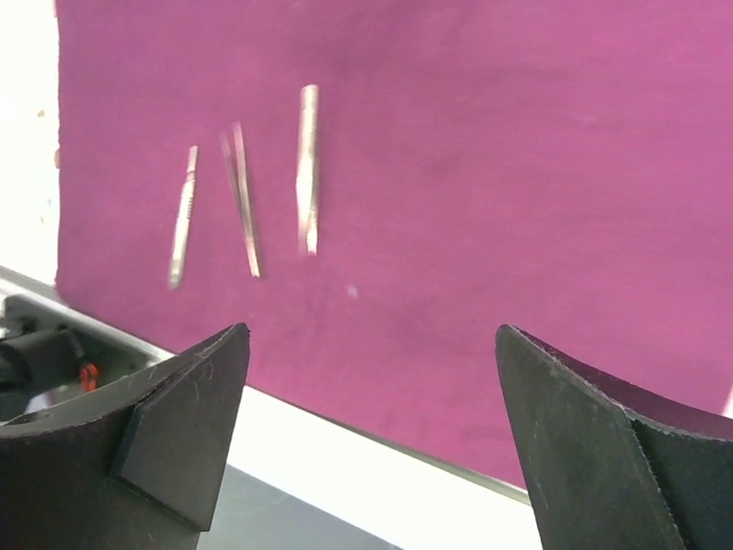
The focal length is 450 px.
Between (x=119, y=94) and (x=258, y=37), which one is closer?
(x=258, y=37)

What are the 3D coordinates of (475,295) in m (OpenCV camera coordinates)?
(0.075, 0.010, 0.338)

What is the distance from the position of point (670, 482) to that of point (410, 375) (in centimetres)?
31.0

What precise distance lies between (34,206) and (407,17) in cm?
42.9

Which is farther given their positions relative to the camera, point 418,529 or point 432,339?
point 418,529

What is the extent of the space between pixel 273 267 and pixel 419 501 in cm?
23.9

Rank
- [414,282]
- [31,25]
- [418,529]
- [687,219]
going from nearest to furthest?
[687,219] < [414,282] < [418,529] < [31,25]

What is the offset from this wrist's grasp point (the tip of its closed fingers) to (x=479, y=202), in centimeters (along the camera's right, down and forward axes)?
(7.6, -7.5, 17.5)

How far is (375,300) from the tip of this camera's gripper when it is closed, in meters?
0.216

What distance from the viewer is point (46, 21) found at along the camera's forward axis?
42.2 centimetres

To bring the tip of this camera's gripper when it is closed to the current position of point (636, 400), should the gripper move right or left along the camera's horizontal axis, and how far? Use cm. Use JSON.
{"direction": "right", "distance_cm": 5.0}

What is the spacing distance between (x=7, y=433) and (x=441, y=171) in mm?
303

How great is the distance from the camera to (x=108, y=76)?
410 millimetres

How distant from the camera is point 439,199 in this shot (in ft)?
1.093

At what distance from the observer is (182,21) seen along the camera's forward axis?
374 mm

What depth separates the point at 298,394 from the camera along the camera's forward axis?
1.330 ft

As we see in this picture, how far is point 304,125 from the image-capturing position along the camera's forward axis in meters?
0.356

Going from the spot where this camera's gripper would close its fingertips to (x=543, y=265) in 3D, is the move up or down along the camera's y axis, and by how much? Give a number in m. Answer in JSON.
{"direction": "up", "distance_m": 0.030}

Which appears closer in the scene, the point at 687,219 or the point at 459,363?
the point at 687,219

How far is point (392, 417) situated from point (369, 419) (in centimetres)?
2.1

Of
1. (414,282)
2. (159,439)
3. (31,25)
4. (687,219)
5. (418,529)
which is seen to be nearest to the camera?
(159,439)

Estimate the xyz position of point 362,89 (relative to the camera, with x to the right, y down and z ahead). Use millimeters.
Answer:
(-10, -144, 336)

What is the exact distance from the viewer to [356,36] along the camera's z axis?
12.99 inches

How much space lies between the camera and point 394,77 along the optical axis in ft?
1.072

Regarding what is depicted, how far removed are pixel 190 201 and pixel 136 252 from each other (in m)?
0.086

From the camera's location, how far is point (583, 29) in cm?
28.4

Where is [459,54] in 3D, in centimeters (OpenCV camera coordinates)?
(5.8, -15.8, 31.0)
